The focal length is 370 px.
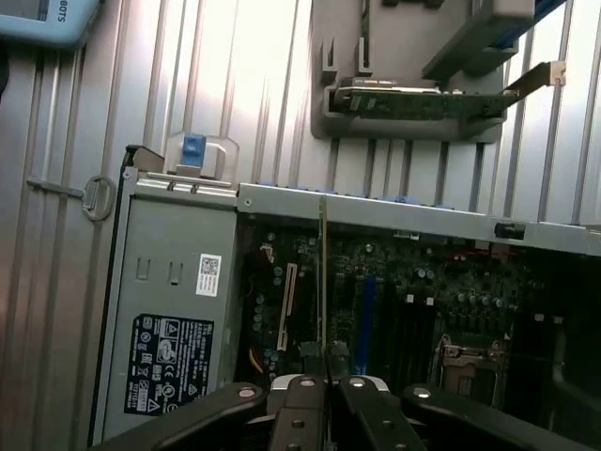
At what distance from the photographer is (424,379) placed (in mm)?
383

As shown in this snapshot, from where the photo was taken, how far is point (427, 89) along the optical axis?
31.9 centimetres

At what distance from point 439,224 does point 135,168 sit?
190 mm

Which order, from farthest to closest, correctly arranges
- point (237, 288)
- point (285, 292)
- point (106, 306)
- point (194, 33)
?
1. point (194, 33)
2. point (285, 292)
3. point (237, 288)
4. point (106, 306)

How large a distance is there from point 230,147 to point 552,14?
0.388 m

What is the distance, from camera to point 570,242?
0.771 feet

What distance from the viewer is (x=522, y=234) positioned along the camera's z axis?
0.768 feet

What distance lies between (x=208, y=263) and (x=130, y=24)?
313 mm

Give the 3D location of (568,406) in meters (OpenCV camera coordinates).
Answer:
(0.270, 0.177, 0.367)

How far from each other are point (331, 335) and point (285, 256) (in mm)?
95

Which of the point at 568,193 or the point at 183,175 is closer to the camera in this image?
the point at 183,175

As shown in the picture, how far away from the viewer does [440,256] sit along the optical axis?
38.3 cm

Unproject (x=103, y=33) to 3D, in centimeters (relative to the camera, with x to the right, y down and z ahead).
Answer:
(-20.8, -20.9, 38.8)

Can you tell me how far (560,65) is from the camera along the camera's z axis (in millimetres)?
278

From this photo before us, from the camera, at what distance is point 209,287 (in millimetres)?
230

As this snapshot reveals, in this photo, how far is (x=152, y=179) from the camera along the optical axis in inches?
8.92

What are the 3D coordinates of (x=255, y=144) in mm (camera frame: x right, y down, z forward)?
(-46, -91, 394)

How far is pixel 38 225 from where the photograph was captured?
381mm

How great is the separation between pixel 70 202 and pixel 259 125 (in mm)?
214

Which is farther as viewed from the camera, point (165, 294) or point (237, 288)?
point (237, 288)

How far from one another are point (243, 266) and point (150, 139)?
183mm

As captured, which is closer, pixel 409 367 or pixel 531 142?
pixel 409 367

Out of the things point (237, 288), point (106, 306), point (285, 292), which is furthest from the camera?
point (285, 292)
